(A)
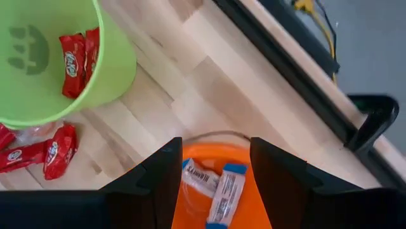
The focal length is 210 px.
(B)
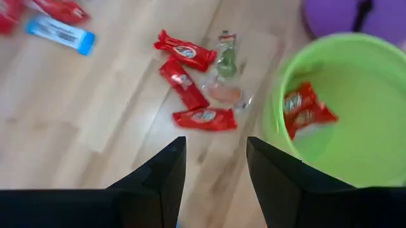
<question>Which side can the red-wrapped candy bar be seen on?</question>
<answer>right</answer>
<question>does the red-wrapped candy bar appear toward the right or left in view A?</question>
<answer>left</answer>
